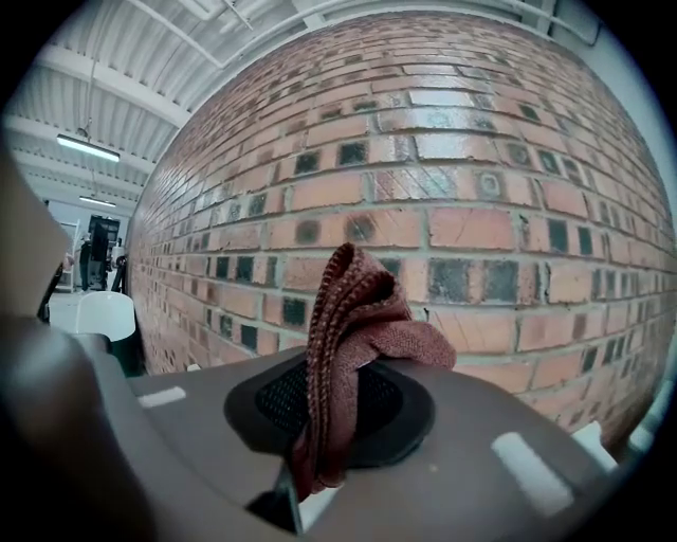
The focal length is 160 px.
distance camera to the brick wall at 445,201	162 millimeters
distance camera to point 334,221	211 millimeters
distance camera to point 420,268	171 millimeters
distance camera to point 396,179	185 millimeters
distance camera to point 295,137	251 millimeters
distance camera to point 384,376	68 millimeters
